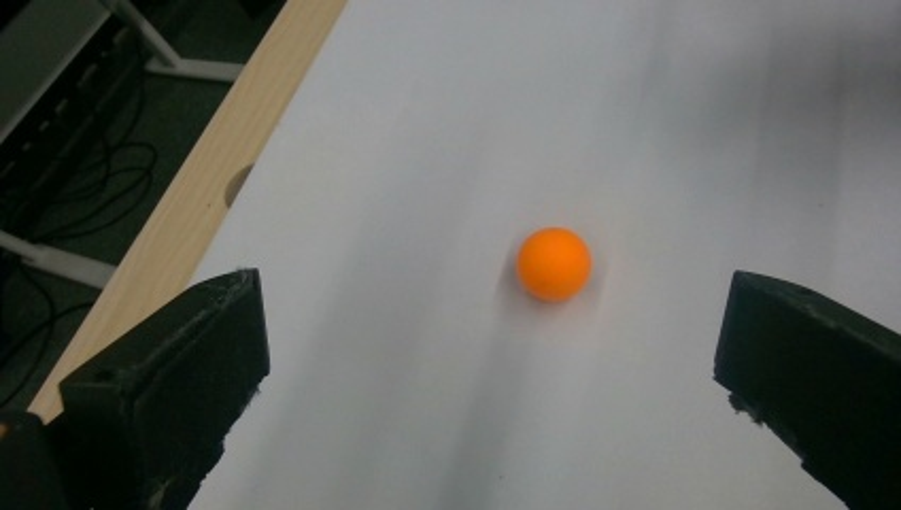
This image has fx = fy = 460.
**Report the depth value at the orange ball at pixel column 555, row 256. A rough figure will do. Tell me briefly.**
The orange ball at pixel column 555, row 256 lies at roughly 24 centimetres from the camera.

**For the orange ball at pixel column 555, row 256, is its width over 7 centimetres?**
nope

